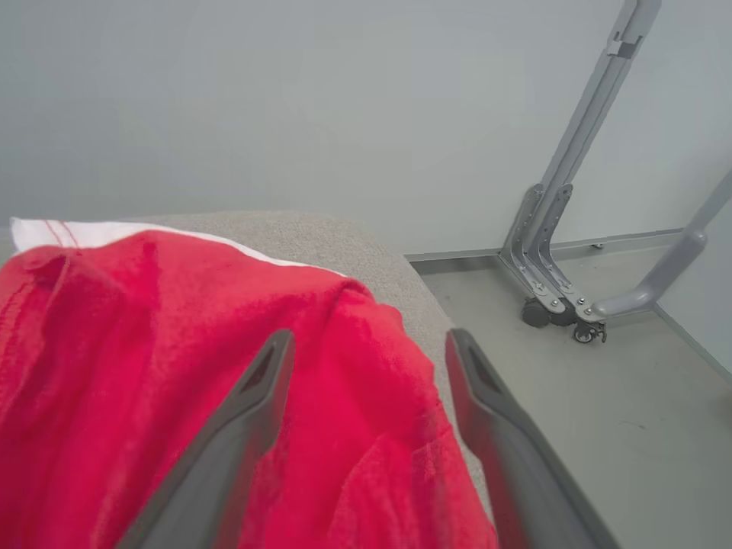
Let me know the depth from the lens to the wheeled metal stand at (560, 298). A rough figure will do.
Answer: 30 in
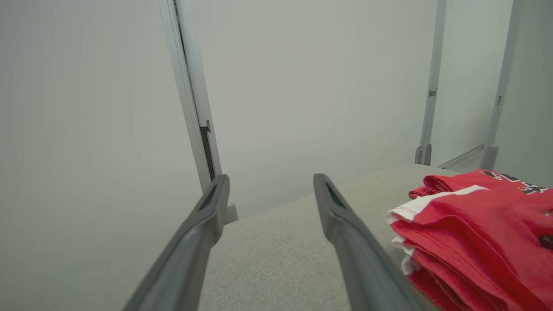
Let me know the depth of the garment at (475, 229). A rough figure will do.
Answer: 7 in
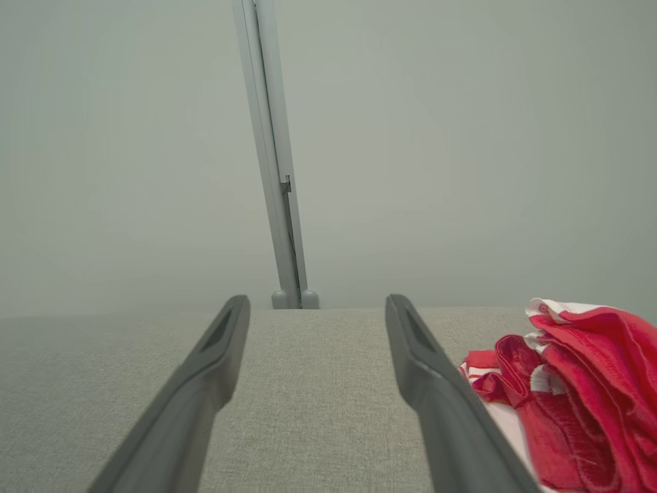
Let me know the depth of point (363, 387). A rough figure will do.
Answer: 11 in
